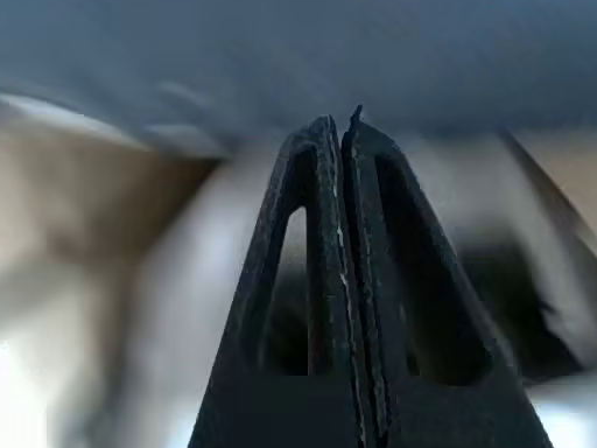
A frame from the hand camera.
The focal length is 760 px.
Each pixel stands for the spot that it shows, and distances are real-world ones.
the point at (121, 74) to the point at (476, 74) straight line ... 17.3 cm
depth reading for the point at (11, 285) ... 77.7 cm
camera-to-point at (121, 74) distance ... 33.8 cm
